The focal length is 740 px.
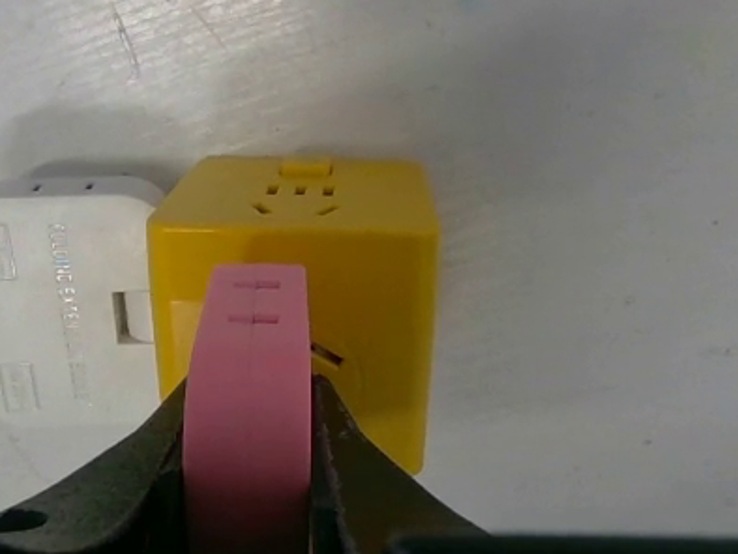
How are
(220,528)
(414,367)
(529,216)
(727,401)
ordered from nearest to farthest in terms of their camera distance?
1. (220,528)
2. (414,367)
3. (529,216)
4. (727,401)

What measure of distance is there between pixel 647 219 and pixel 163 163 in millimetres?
130

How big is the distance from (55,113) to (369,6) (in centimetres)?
8.7

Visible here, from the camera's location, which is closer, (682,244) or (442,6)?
(442,6)

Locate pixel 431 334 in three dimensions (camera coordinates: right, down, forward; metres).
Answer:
(0.013, 0.012, 0.152)

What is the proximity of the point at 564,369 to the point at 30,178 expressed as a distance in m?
0.16

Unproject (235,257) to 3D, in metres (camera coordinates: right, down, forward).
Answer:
(-0.027, -0.004, 0.143)

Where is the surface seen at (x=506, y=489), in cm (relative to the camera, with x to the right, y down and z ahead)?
(4.3, 6.8, 23.5)

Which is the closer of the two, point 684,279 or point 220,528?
point 220,528

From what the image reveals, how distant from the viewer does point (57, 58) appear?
18.4 cm

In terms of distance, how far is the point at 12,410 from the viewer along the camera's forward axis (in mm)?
184

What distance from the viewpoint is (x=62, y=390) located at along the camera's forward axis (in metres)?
0.18

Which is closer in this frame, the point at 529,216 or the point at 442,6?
the point at 442,6

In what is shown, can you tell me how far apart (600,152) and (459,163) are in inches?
1.40

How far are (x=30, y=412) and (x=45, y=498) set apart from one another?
0.12m

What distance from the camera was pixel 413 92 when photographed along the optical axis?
18.9 centimetres

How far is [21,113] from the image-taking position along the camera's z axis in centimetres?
18.9

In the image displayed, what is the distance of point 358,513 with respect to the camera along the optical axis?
3.10 inches

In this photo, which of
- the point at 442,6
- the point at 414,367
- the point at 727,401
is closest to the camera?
the point at 414,367

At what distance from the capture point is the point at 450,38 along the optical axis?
0.18m

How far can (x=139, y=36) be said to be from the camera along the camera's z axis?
0.599ft

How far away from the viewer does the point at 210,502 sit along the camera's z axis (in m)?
0.08

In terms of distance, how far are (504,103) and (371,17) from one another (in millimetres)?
40
